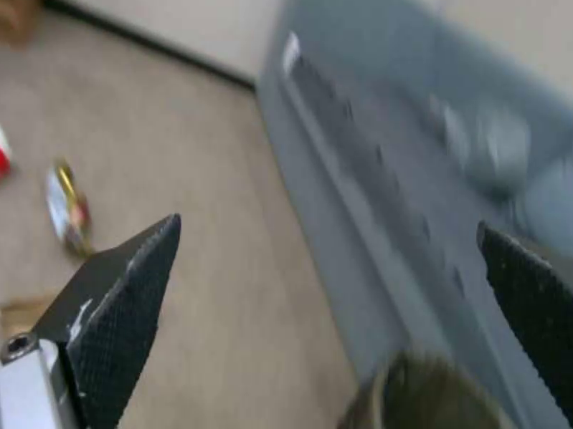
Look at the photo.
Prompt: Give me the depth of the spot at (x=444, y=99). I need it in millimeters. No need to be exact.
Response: approximately 1374 mm

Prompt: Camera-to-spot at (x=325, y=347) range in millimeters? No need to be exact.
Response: approximately 784 mm

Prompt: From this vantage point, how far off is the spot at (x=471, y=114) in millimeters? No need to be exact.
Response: approximately 1222 mm

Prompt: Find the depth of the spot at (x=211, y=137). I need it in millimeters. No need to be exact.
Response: approximately 1148 mm

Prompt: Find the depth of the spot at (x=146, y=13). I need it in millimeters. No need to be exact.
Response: approximately 1304 mm

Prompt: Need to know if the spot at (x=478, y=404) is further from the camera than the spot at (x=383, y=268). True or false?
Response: false

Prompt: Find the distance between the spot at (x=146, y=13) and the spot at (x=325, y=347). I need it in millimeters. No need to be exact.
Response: approximately 1121 mm

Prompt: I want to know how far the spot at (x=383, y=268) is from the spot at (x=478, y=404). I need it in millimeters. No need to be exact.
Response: approximately 272 mm

